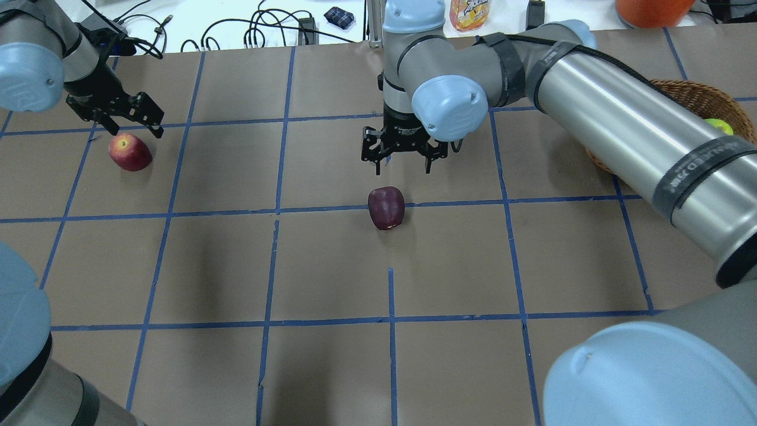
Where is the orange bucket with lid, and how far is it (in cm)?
(645, 14), 110.1 cm
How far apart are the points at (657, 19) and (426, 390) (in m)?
1.11
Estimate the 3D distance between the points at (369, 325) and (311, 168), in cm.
37.6
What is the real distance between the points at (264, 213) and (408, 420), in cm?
50.1
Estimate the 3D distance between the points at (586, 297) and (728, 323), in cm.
62.9
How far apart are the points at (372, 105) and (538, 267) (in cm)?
52.5
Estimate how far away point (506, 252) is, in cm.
82.9
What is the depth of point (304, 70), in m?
1.05
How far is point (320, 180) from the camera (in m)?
0.92
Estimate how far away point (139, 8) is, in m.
1.30
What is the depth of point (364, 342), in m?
0.77
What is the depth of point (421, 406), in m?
0.72
